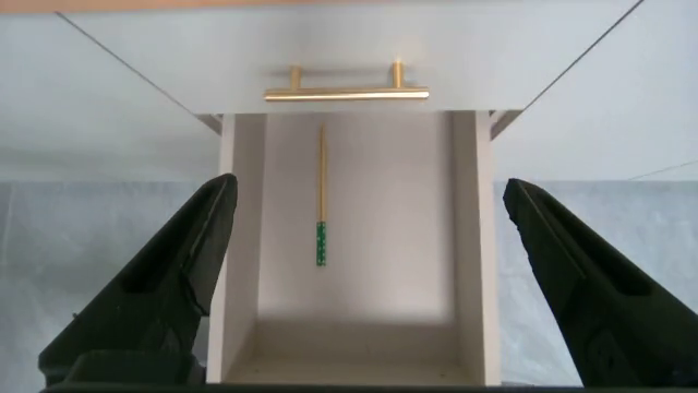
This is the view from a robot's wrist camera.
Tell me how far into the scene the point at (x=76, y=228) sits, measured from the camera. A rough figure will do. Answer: 40 inches.
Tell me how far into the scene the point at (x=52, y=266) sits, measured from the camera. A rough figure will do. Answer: 39 inches.
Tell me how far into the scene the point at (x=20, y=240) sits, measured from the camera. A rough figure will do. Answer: 40 inches.
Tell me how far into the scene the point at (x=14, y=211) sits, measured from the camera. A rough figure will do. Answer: 40 inches.
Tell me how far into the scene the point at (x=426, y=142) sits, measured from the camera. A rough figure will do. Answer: 23 inches.
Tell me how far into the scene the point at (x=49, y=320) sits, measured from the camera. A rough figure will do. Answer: 38 inches.
